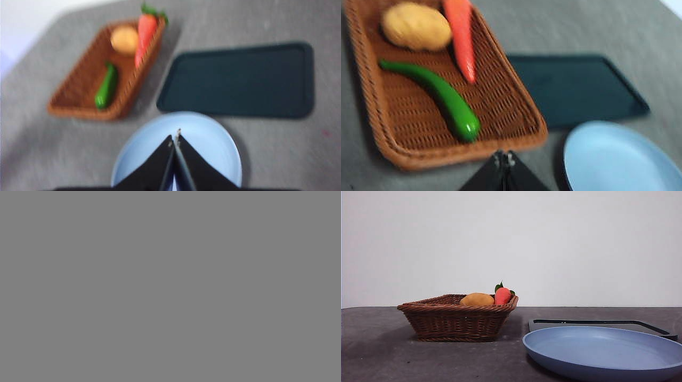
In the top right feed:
Measured from the fingertips, the yellow-orange fruit near 416,27 is 37.6 cm away.
Laterally, the carrot near 461,34 lies away from the gripper tips by 6.1 cm to the left.
For the fingers to line up with the wicker basket near 403,137, the hand should shift 11.2 cm to the left.
Relative to the jaws, the side-to-side position of the pepper near 453,104 is 6.1 cm to the left.
